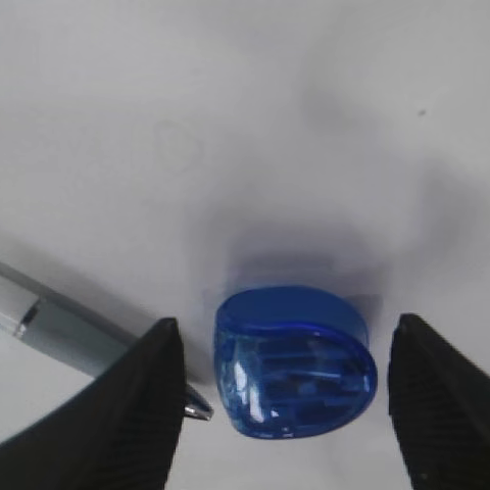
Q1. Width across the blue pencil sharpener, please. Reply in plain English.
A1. 0.038 m

